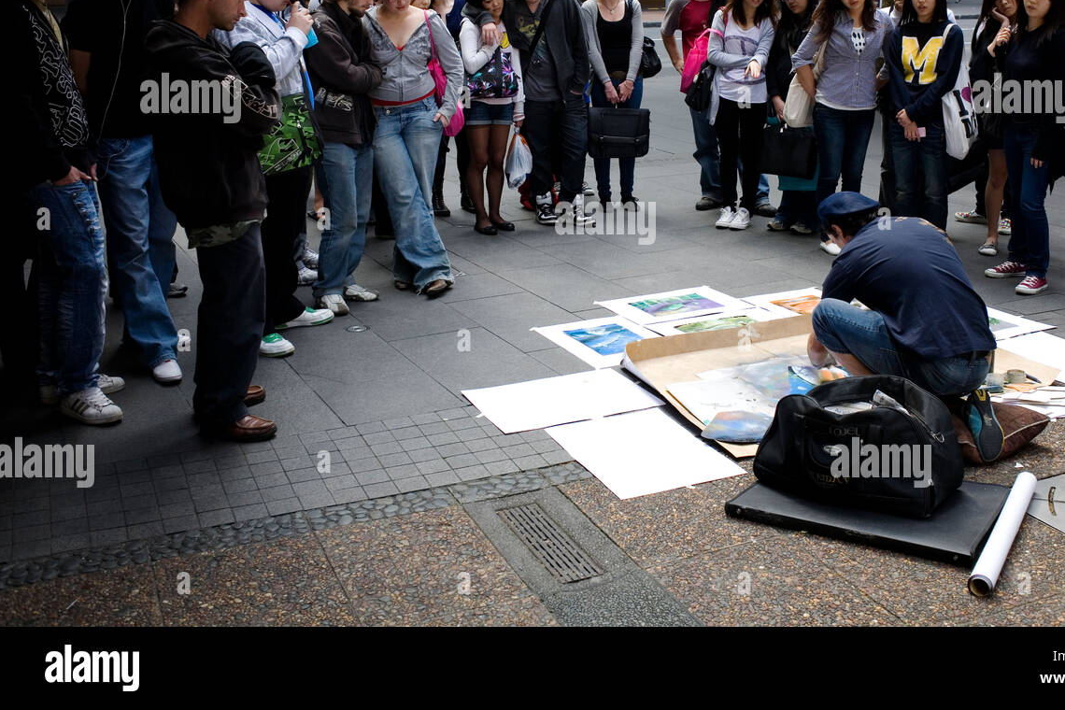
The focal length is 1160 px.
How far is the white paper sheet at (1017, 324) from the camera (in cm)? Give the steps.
Edge pixels: (987, 307), (1055, 328)
Physical span ≈ 39.3 cm
Apparent span = sqrt((1055 - 987)^2 + (328 - 307)^2) = 71 px
Depth = focal length * physical span / apparent span = 1160 * 39.3 / 71 = 642.1 cm
